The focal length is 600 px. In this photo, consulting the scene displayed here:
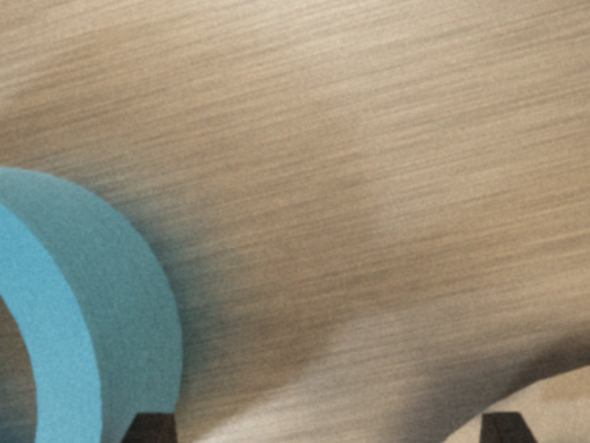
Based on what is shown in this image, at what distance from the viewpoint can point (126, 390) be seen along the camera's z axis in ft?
0.432

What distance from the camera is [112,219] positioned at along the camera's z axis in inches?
6.32

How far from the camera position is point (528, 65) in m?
0.152

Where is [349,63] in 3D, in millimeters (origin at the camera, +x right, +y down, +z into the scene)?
(14, -41, 159)

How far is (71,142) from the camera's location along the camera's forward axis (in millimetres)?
171

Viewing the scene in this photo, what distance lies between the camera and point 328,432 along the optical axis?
16.2cm

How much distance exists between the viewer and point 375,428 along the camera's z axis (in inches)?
6.29

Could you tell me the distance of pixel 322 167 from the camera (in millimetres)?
161

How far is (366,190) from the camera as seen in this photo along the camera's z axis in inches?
6.26

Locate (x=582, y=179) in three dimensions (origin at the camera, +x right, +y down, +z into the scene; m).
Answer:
(0.073, -0.011, 0.151)

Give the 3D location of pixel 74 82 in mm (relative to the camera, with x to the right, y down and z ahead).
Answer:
(-61, -38, 171)

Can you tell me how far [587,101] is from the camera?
0.493 ft
